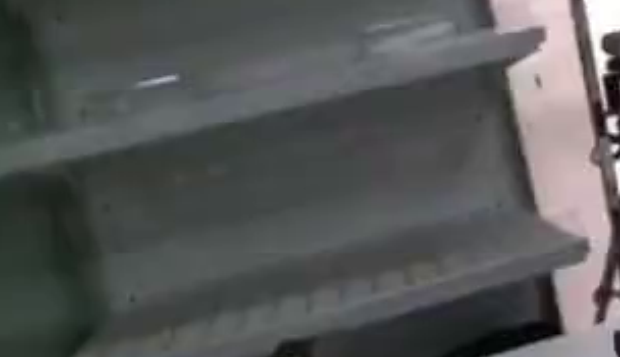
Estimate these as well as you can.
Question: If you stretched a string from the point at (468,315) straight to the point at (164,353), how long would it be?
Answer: Roughly 64 cm in a straight line.

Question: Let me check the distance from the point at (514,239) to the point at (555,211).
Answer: About 33 cm.

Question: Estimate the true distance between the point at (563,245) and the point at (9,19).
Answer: Around 110 cm, point to point.

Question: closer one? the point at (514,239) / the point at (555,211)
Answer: Closer: the point at (514,239)

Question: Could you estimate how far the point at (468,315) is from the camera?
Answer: I'd say 142 cm.

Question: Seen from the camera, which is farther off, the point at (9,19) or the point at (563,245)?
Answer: The farther one is the point at (9,19).

